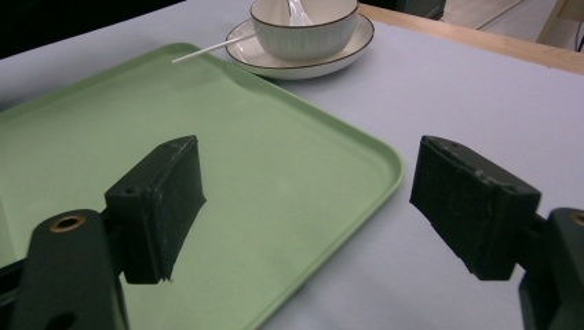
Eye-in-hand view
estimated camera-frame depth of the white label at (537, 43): can't see any white label
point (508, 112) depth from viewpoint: 268 millimeters
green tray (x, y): (276, 158)
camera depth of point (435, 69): 332 millimeters
